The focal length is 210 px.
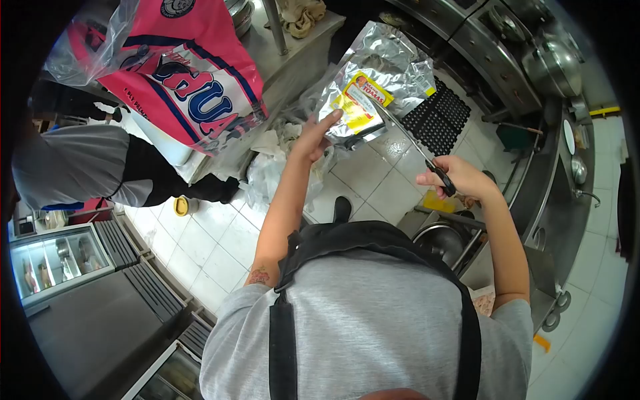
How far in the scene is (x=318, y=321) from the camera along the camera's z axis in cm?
18.1

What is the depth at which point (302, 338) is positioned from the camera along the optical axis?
16.8 centimetres

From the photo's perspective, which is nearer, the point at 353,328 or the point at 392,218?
the point at 353,328

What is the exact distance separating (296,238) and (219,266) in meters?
1.374

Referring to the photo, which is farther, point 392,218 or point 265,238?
point 392,218

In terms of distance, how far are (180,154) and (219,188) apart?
0.758 m

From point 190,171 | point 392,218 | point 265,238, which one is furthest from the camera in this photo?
point 392,218

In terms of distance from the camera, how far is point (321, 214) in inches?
51.13

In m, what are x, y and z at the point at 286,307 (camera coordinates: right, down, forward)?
(-0.038, 0.105, 0.199)

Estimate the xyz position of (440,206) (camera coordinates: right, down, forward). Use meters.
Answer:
(0.783, -0.017, 1.187)

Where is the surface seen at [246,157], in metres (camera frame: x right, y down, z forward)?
(-0.320, -0.222, 0.816)

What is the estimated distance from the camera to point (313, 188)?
726 millimetres

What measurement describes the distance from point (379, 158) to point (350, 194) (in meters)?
0.307

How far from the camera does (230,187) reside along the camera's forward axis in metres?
1.260

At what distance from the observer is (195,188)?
88.9 cm

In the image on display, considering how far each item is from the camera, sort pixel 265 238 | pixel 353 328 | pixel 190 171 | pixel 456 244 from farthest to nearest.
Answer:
pixel 456 244 > pixel 190 171 > pixel 265 238 > pixel 353 328

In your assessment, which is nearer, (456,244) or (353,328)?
(353,328)

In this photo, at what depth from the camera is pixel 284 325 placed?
0.596 feet

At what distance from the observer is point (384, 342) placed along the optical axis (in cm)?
15.0

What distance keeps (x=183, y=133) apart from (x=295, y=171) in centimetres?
22.5

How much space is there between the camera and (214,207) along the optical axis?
1.349 meters

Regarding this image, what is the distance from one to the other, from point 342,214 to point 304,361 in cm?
117.0

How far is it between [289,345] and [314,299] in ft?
0.186
